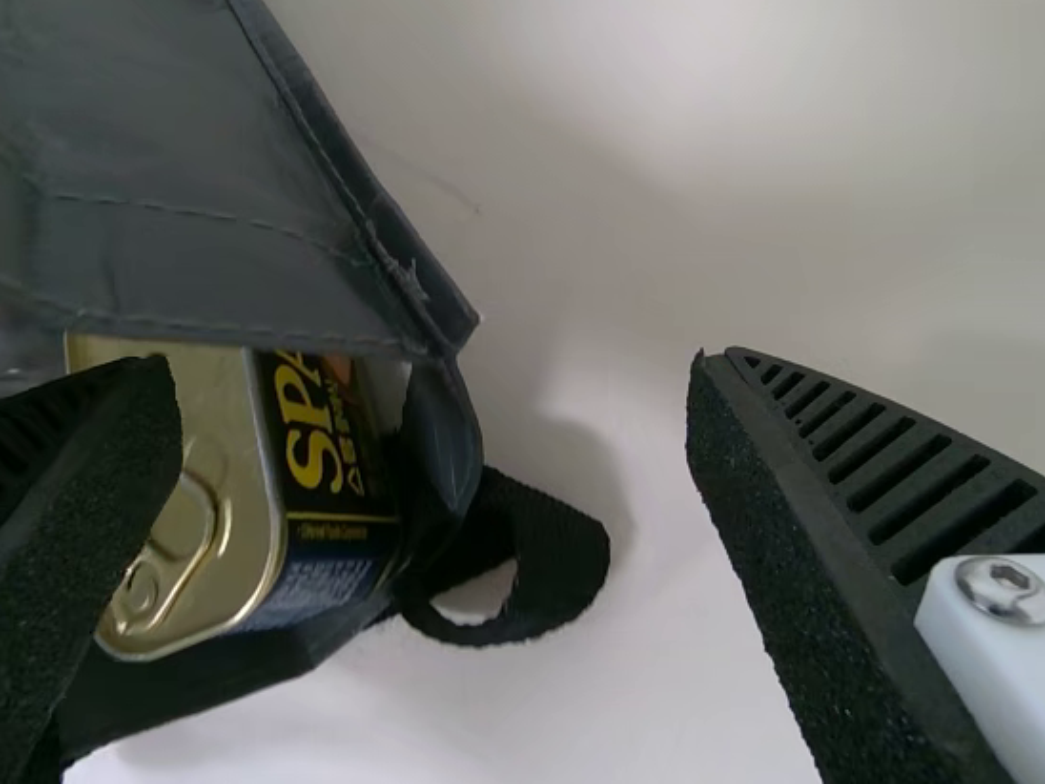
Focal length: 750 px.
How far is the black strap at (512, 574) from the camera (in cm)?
16.7
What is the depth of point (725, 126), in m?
0.17
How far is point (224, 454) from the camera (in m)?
0.16
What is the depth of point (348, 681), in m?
0.18
